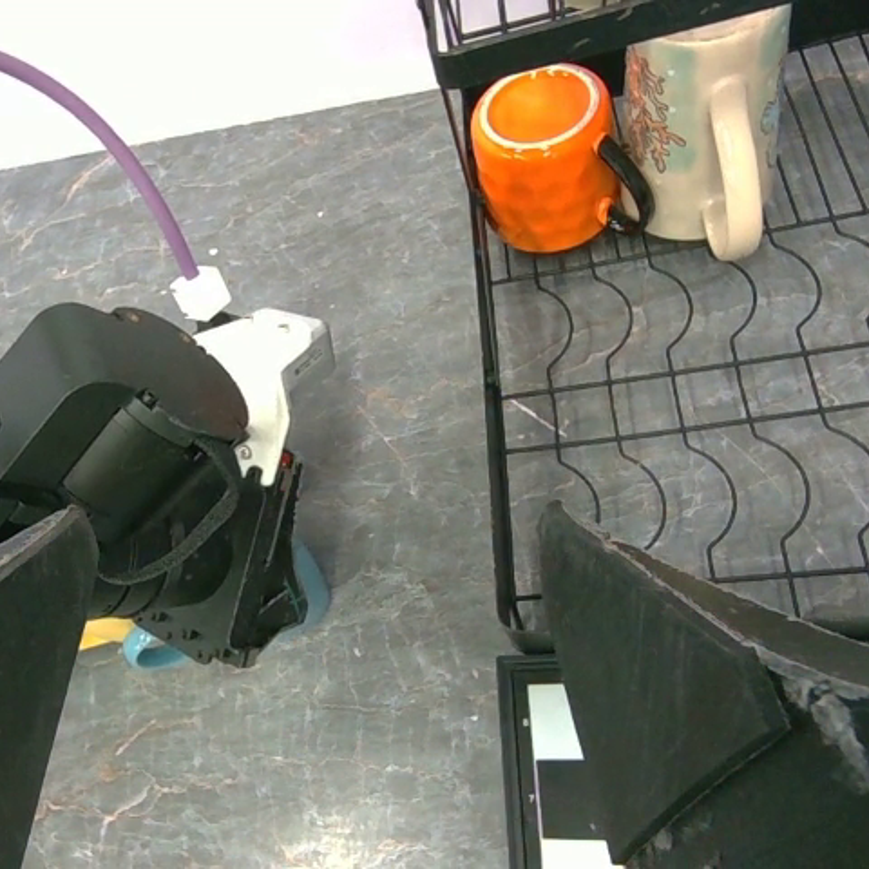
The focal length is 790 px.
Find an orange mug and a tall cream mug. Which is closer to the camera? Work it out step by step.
Orange mug: pixel (553, 162), depth ≈ 45.9 cm
Tall cream mug: pixel (701, 73), depth ≈ 39.4 cm
Compare the depths: 39.4 < 45.9
Answer: tall cream mug
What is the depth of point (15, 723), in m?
0.11
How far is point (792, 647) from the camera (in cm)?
8.1
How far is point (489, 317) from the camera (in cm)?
50.3
